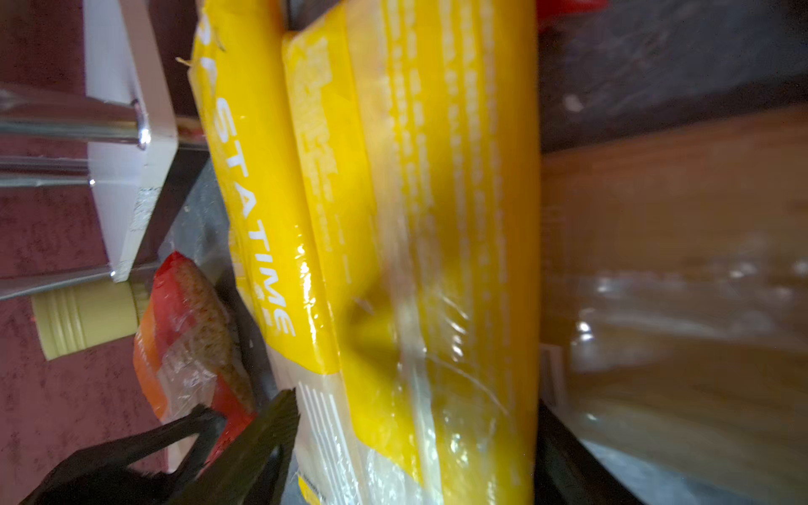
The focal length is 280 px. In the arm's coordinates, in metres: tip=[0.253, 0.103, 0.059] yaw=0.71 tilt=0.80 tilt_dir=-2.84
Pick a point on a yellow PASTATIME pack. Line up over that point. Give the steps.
Yellow PASTATIME pack: at (258, 197)
Spot straight below the gripper: (396, 407)
Offset right in the image ≈ -0.068 m
Offset up in the image ≈ 0.064 m
Image right, in the arm's axes = (cos(yaw), sin(yaw)) = (cos(0.71), sin(0.71)) = (0.758, 0.652)
Image up, in the arm's axes = (-sin(yaw), cos(yaw)) = (-0.652, 0.758)
Move = offset right * image right + offset up * image up = -0.068 * (0.758, 0.652) + 0.064 * (-0.652, 0.758) = (-0.093, 0.004) m
Goal = tip + move = (0.253, 0.103) + (-0.093, 0.004) = (0.160, 0.107) m
Distance to move = sqrt((-0.093)^2 + 0.004^2) = 0.093 m
Lined up to begin with (within 0.02 m)? 0.093 >= 0.02, so no
